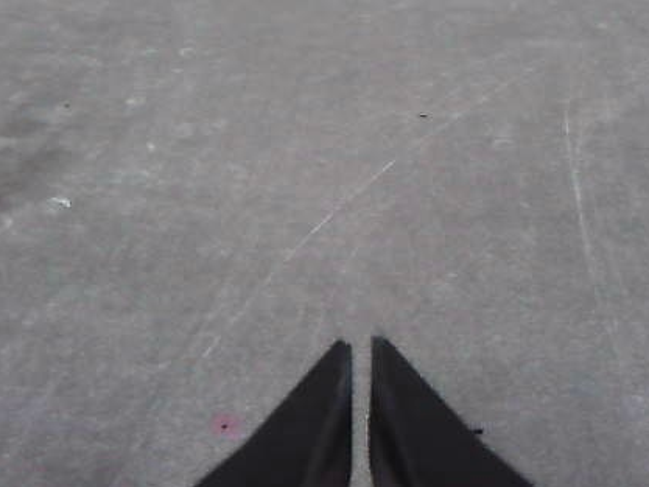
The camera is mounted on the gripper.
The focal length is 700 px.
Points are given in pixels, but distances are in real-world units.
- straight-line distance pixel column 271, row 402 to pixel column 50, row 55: 355 mm
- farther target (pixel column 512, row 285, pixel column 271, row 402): Pixel column 512, row 285
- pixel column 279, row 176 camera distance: 386 mm
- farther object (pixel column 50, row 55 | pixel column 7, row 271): Pixel column 50, row 55
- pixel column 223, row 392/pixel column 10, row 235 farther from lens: Pixel column 10, row 235
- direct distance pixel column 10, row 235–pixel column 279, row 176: 135 mm
